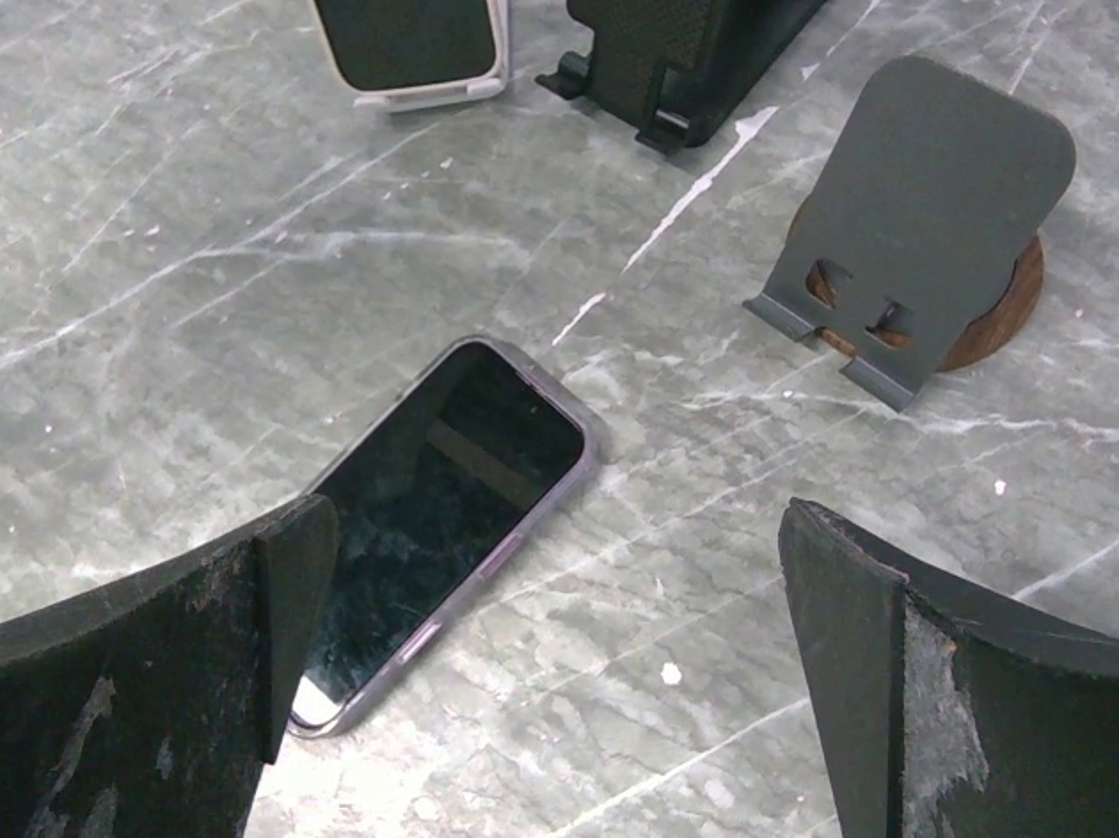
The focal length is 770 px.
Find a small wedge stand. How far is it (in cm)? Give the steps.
Location: (908, 261)
Edges: (848, 377), (1005, 95)
Size in pixels = √((1005 - 848)² + (377 - 95)²) = 323 px
Actual size ≈ 9.8 cm
Depth = focal length × actual size / size in pixels = 770 × 9.8 / 323 = 23.4 cm
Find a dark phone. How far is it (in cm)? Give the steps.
Location: (407, 43)
Edges: (331, 46), (496, 46)
Size in pixels = 496 - 331 = 165 px
Actual size ≈ 7.0 cm
Depth = focal length × actual size / size in pixels = 770 × 7.0 / 165 = 32.7 cm
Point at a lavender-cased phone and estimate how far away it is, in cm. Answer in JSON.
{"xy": [547, 389], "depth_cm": 29.3}
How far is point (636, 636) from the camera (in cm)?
26.8
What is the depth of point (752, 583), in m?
0.268
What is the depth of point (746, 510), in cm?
27.7
